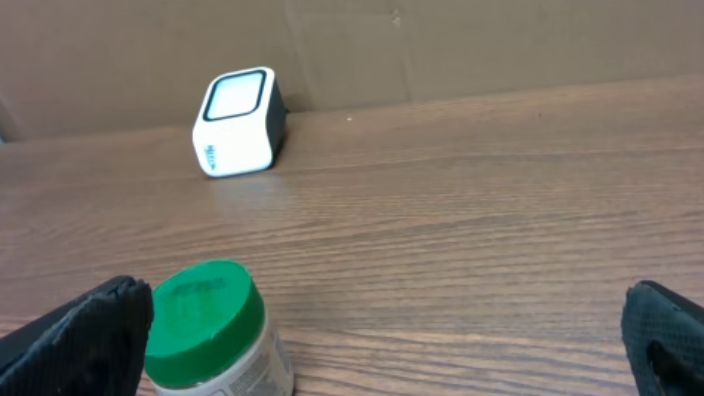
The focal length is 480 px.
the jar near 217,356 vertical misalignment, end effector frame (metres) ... 0.129 down
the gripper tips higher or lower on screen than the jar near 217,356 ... higher
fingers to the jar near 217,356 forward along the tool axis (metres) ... 0.094
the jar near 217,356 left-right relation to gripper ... left
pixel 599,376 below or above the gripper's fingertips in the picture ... below
